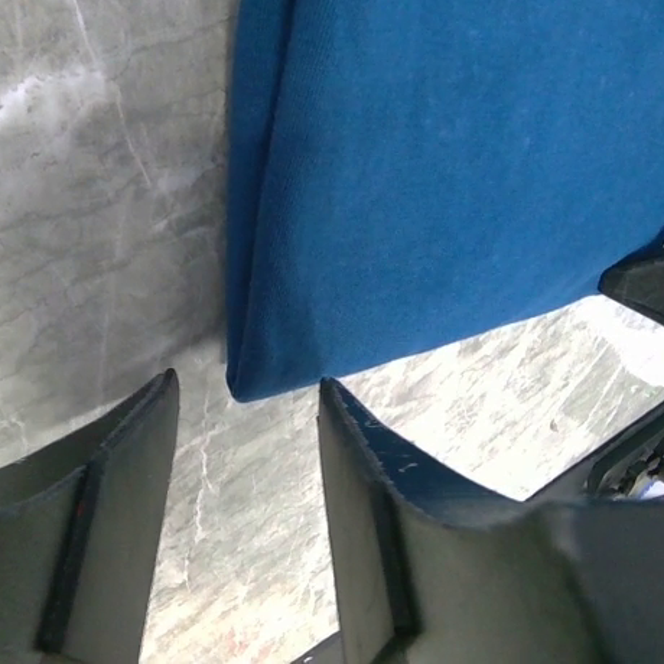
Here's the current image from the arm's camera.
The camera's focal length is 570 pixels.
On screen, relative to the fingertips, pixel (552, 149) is higher.
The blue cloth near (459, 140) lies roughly 88 millimetres from the fingertips.
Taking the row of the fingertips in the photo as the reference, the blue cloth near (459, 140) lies above it.
